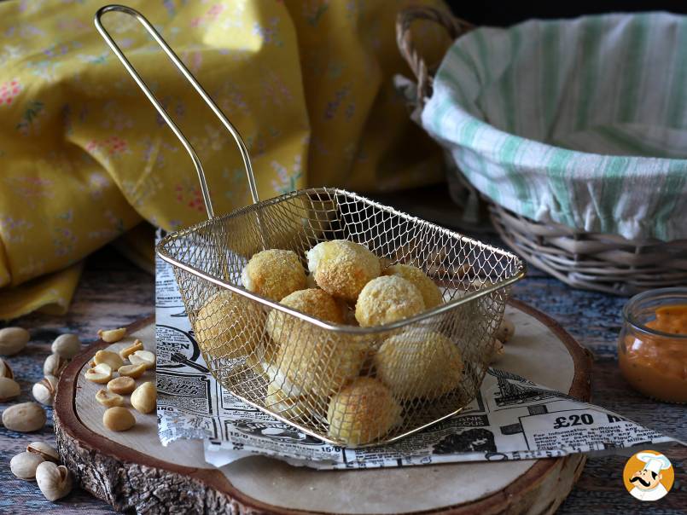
(1) Before I do anything, I need to know how wide the woven basket handle at (410,49) is.
A. 3.9 centimeters
B. 6.5 centimeters
C. 1.4 centimeters
D. 2.3 centimeters
Solution: B.
(2) Which has the larger depth value, the newspaper sheet or the woven basket handle at (410,49)?
A. the newspaper sheet
B. the woven basket handle
Solution: B.
